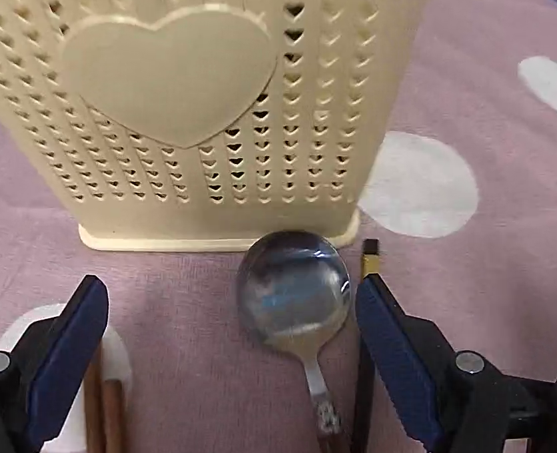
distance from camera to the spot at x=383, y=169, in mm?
207 millimeters
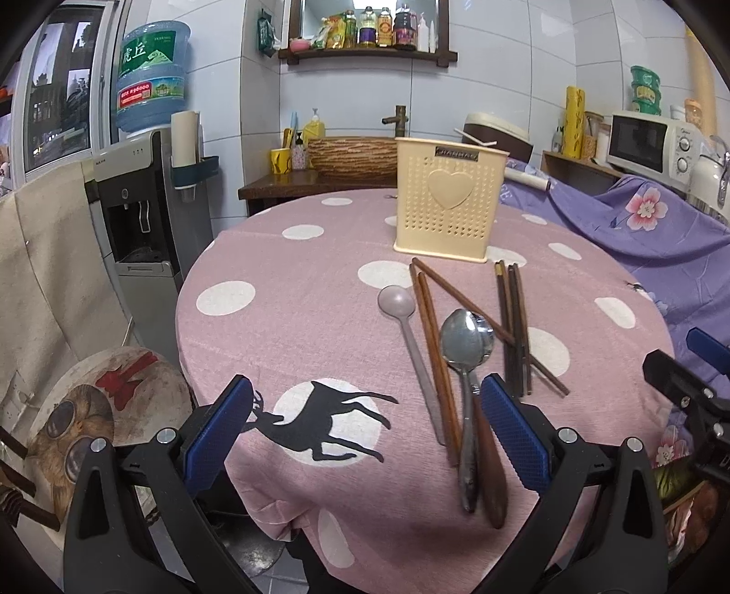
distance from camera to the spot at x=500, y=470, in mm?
128 millimeters
